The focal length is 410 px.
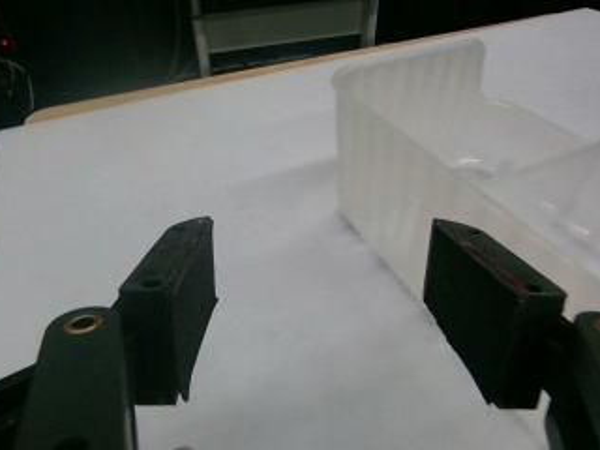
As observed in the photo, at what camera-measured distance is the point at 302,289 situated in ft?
0.776

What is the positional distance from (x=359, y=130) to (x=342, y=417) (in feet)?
0.468

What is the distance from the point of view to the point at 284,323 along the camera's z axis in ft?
0.721

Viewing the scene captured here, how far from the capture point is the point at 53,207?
0.944 ft

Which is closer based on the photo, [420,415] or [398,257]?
[420,415]

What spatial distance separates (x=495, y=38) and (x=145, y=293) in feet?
1.971

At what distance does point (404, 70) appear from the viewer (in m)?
0.257

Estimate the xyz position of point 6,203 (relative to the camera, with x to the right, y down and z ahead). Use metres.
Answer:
(-0.219, -0.016, 0.291)

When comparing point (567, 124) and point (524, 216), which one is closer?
point (524, 216)

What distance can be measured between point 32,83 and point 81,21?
1.308 ft

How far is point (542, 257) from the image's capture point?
0.452 ft

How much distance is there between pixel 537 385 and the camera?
0.075m

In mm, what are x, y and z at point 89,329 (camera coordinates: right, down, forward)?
(-34, 17, 63)

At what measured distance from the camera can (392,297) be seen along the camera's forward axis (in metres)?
0.233

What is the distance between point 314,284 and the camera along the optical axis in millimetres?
239

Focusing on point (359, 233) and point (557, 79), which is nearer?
point (359, 233)

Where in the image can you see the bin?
(484,169)

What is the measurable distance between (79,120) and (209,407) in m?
0.318
